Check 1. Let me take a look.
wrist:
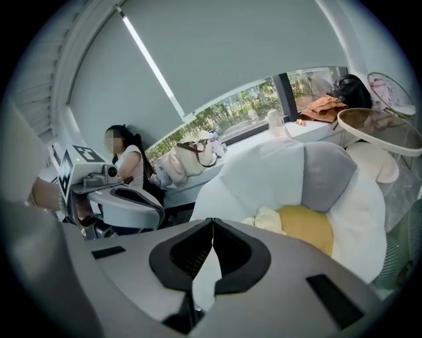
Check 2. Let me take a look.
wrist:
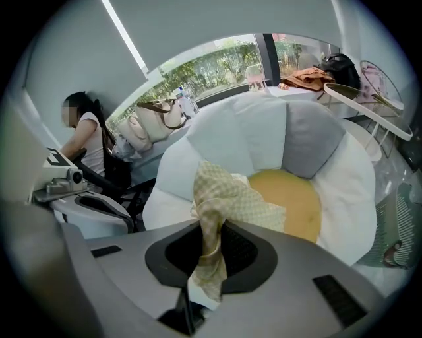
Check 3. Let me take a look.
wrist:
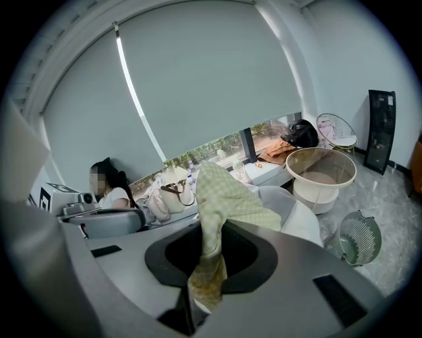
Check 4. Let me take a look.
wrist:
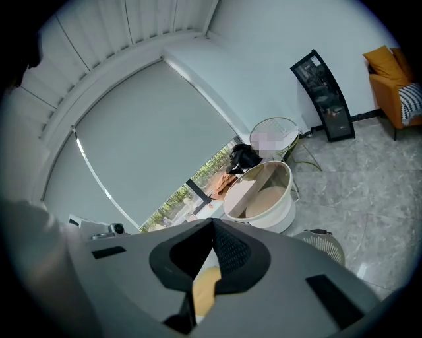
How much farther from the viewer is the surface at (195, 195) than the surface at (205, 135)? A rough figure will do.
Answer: 31 cm
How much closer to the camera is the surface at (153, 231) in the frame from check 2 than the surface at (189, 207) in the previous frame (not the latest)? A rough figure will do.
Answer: 77 cm
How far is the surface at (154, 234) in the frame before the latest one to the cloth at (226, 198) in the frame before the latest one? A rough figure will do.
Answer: 7 cm
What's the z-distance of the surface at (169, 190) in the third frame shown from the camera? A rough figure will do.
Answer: 79 cm
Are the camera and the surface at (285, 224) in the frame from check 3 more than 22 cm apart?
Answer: yep
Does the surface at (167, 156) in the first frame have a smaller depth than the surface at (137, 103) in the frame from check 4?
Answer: yep
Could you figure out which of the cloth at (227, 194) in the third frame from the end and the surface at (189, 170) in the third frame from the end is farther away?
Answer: the surface at (189, 170) in the third frame from the end
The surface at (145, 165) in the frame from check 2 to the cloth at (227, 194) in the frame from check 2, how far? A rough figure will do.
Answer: 88 cm
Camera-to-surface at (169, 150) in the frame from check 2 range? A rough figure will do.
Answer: 43 cm
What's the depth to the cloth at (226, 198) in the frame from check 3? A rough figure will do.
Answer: 10 cm
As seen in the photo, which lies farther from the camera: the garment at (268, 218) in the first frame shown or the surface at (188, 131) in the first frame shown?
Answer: the surface at (188, 131) in the first frame shown
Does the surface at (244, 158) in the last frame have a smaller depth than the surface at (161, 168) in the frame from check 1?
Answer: nope
